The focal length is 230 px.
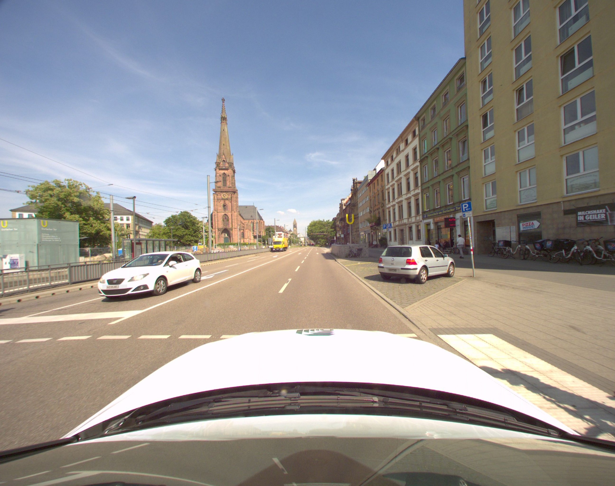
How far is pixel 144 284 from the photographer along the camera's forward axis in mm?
6987

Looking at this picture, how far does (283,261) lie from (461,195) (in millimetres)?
17602

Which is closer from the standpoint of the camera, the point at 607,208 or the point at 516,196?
the point at 607,208

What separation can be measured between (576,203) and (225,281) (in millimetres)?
17954

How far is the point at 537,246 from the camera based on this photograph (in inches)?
517

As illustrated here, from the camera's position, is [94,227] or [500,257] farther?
[94,227]

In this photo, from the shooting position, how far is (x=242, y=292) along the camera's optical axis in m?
7.21

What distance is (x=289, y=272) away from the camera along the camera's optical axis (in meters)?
12.2

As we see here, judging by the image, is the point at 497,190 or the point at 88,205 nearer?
the point at 497,190

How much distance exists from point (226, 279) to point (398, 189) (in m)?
33.3

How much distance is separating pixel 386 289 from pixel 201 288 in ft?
20.8

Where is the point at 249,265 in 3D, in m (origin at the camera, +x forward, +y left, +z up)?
(17.66, 4.82, -1.82)

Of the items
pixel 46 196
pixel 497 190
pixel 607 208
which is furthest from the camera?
pixel 46 196

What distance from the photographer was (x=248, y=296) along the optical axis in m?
6.76

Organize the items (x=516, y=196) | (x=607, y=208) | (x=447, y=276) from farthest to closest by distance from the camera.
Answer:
(x=516, y=196)
(x=607, y=208)
(x=447, y=276)

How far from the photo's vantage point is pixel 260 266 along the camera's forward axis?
16.0 meters

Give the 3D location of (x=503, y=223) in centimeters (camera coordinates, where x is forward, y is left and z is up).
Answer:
(1665, -1386, 127)

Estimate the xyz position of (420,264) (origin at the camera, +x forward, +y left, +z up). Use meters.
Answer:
(8.31, -3.93, -0.82)

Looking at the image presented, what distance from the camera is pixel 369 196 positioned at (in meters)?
54.7

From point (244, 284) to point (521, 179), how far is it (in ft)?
60.8

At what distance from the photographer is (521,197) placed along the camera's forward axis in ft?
50.1

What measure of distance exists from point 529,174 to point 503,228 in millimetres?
3892

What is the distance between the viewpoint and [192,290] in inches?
306
